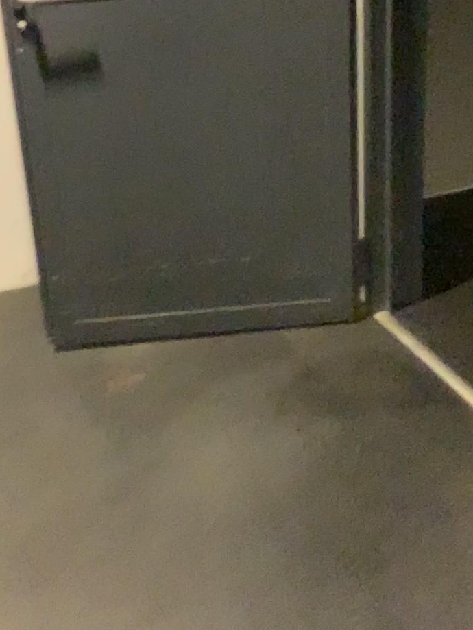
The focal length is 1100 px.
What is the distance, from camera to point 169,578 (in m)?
2.23

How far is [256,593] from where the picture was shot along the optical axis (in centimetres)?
219

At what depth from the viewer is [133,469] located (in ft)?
8.45

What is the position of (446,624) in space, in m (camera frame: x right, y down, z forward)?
(0.38, 0.56, 2.08)

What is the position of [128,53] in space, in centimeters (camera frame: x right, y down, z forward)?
(-27, -65, 268)

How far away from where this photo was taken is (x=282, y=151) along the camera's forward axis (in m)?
2.83

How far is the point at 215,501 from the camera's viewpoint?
245 centimetres

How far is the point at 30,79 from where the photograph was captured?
2.68m

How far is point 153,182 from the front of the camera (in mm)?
2846

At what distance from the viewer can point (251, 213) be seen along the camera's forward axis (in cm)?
291

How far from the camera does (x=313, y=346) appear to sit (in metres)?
3.03
